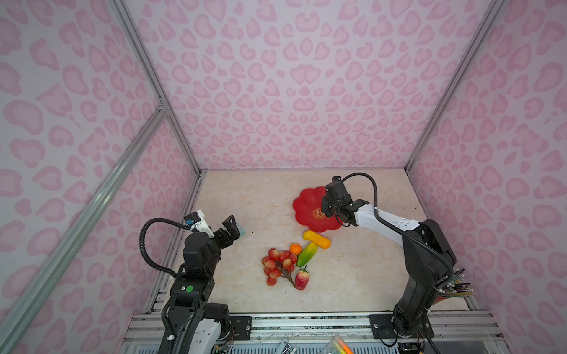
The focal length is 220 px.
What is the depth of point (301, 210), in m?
1.051
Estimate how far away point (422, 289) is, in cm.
53.4
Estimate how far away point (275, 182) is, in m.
1.181
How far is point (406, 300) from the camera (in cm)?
61.9
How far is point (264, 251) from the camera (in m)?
0.939
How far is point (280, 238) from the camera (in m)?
0.972
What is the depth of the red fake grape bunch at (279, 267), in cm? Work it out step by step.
Opposite edges: (264, 267), (294, 267)
Physical size ≈ 11.5 cm
Apparent size = 294 - 264 = 30 px
Depth = focal length · physical size / apparent size = 220 · 11.5 / 30 = 84.3 cm
